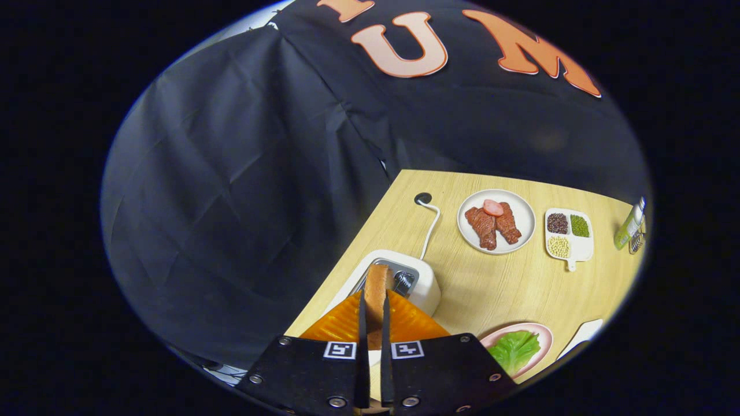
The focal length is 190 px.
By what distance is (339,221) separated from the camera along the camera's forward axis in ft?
3.121

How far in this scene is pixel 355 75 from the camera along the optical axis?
0.557m

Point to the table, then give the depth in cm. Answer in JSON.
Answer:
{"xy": [509, 288], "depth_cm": 28.9}

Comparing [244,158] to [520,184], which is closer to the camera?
[520,184]

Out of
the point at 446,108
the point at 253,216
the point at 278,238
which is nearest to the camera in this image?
the point at 446,108

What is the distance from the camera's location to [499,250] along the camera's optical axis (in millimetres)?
350

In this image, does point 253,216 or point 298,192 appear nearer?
point 253,216

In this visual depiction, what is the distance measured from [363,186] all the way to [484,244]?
709 millimetres

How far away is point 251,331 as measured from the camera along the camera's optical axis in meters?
0.622

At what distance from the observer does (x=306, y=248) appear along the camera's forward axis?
83.9 centimetres

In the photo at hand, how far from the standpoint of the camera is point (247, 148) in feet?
1.744

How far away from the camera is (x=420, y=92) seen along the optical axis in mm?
521

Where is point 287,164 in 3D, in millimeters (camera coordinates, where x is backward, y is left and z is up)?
(-676, 352, 235)

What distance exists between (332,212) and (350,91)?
0.658m

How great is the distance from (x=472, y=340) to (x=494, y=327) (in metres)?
0.318

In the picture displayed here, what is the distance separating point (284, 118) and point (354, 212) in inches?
24.55

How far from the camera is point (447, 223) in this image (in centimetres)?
47.1

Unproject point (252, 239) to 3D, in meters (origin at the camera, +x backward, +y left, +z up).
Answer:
(-0.629, 0.483, -0.107)
